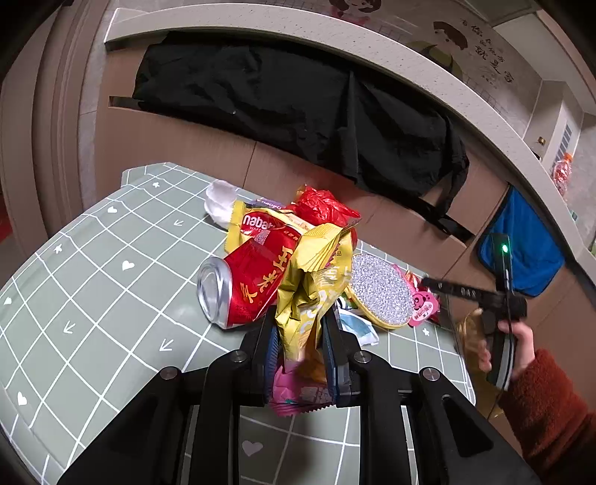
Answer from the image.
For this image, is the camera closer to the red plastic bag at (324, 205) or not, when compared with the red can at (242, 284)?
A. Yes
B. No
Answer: B.
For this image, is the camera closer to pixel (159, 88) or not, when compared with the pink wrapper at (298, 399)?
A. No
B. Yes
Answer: A.
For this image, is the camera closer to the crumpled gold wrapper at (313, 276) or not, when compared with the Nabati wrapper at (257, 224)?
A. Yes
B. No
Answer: A.
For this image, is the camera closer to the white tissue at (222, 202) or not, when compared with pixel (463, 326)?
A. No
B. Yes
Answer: B.
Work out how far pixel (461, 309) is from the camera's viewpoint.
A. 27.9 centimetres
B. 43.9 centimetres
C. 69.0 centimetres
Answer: B.
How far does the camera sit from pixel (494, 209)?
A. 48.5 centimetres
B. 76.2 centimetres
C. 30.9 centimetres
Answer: C.
